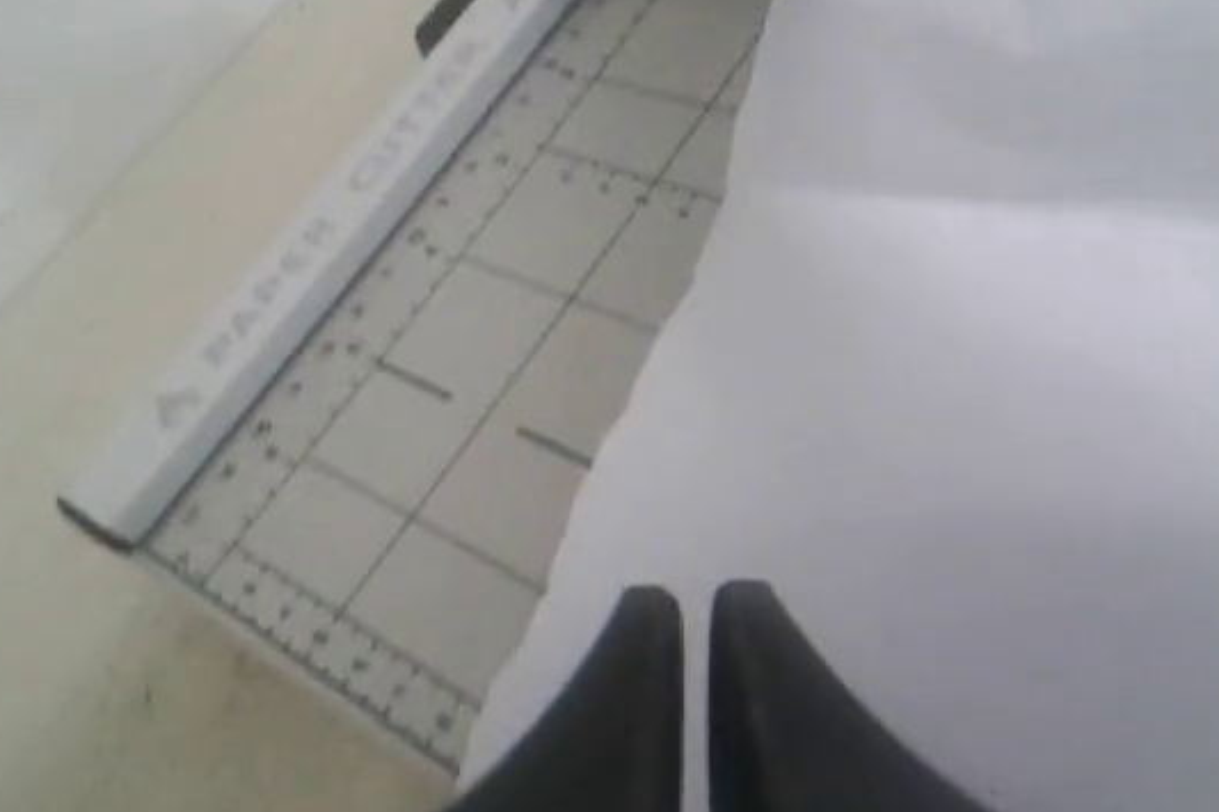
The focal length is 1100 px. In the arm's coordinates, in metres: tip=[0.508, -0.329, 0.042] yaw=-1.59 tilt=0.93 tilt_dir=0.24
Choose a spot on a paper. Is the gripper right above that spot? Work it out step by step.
Paper: at (989, 385)
Spot straight below the gripper: (764, 760)
Gap right in the picture: about 0.038 m
Gap up in the picture: about 0.056 m
Picture right, in the arm's axes = (cos(yaw), sin(yaw)) = (cos(-1.59), sin(-1.59)) = (-0.019, -1.000)
Picture up, in the arm's axes = (-sin(yaw), cos(yaw)) = (1.000, -0.019)
Move = gap right * picture right + gap up * picture up = 0.038 * (-0.019, -1.000) + 0.056 * (1.000, -0.019) = (0.055, -0.039) m
Goal = tip + move = (0.508, -0.329) + (0.055, -0.039) = (0.563, -0.368) m
Distance to move = sqrt(0.055^2 + (-0.039)^2) = 0.067 m
Lined up (within 0.02 m)? 0.067 >= 0.02, so no
